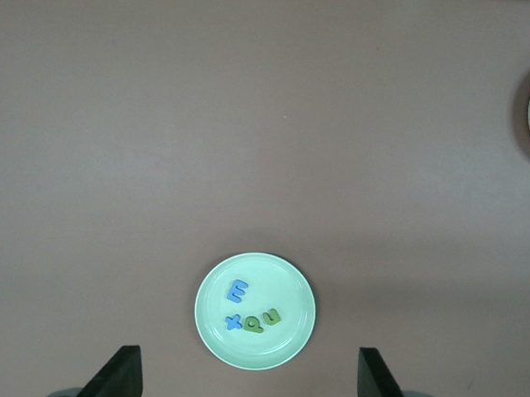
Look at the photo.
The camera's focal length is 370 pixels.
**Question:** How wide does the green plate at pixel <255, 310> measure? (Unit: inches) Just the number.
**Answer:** 7.8

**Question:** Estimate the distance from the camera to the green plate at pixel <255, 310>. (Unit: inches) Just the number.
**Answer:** 24.7

